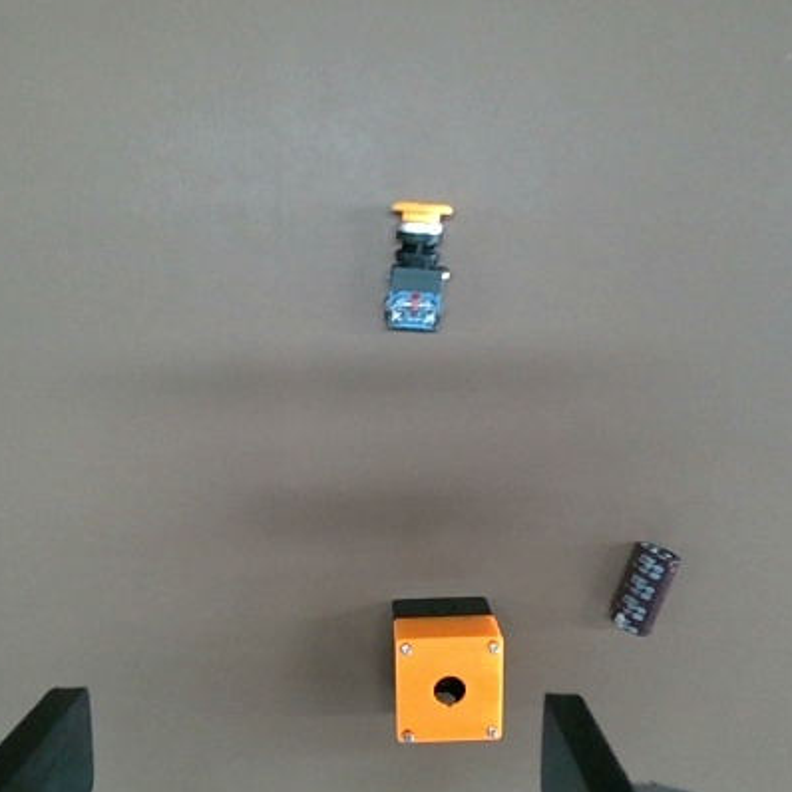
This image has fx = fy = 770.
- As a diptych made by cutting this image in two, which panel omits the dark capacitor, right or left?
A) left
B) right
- A)
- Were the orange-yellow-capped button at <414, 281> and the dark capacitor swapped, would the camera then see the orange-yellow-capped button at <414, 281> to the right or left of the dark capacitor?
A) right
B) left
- A)
